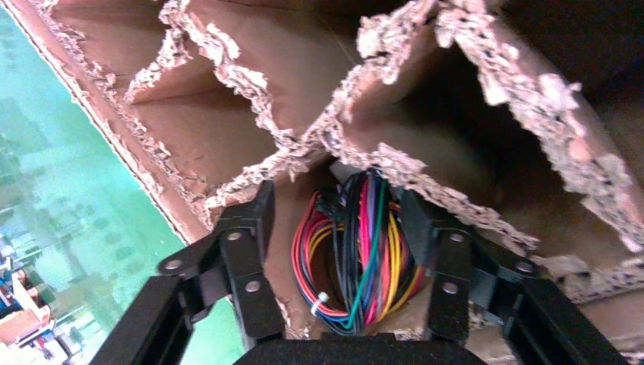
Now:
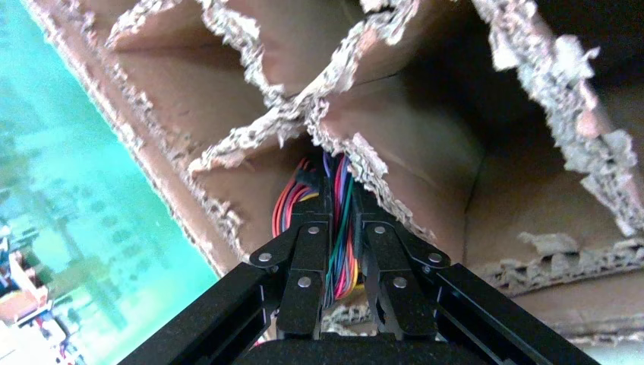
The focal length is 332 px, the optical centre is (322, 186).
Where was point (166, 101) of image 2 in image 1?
[182, 148]
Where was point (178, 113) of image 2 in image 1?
[194, 158]
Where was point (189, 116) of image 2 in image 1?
[204, 160]
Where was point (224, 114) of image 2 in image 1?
[236, 153]
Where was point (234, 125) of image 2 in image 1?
[246, 164]
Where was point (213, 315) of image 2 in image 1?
on the gripper
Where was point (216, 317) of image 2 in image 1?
on the gripper
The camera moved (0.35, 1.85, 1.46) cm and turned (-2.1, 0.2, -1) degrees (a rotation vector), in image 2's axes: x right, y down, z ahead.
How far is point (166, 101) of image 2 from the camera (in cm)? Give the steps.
Match in image 1: (182, 148)
Lens distortion: small
Without the rotation = (182, 148) rotated by (2.1, -0.2, 1) degrees = (181, 133)
Disparity in y = 133 - 101 = 32 px
Pixels from centre = 133 - 186 = -53 px
Depth = (focal length · move down - pixels from centre · move ahead) / disparity = (332 · 1.85 - (-53) · 1.46) / 32 = (614.2 - (-77.38)) / 32 = 691.58 / 32 = 21.6 cm
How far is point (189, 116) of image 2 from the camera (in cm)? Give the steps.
Match in image 1: (204, 160)
Lens distortion: small
Without the rotation = (204, 160) rotated by (2.1, -0.2, 1) degrees = (203, 146)
Disparity in y = 146 - 116 = 30 px
Pixels from centre = 146 - 186 = -40 px
Depth = (focal length · move down - pixels from centre · move ahead) / disparity = (332 · 1.85 - (-40) · 1.46) / 30 = (614.2 - (-58.4)) / 30 = 672.6 / 30 = 22.4 cm
